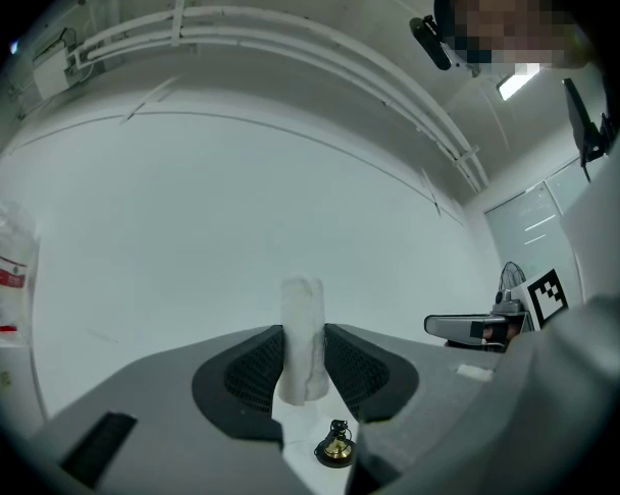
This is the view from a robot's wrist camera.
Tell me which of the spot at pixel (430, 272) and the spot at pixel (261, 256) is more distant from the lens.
The spot at pixel (430, 272)
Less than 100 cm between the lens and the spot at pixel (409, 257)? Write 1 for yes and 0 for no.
1
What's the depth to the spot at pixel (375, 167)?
102 cm
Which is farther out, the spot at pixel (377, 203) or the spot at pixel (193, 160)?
The spot at pixel (377, 203)
